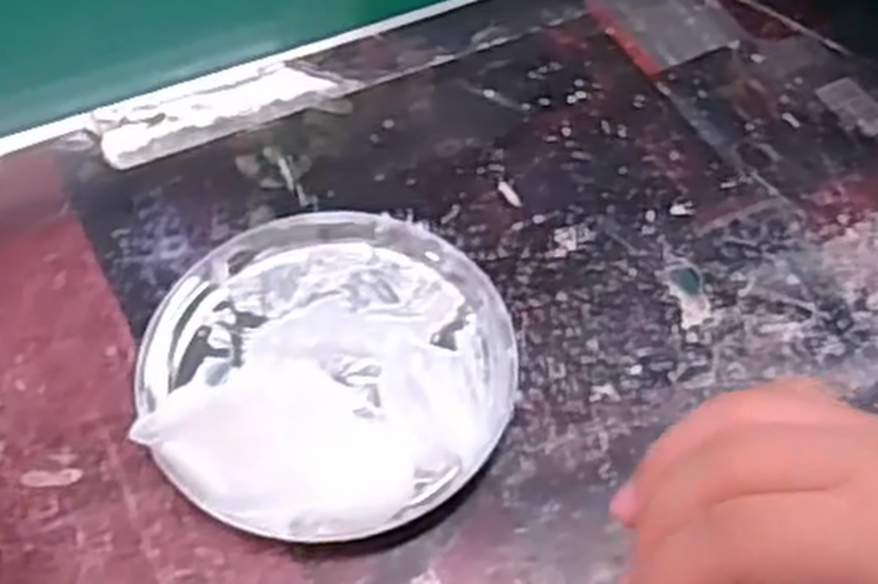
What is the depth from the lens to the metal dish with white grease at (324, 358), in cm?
37.7
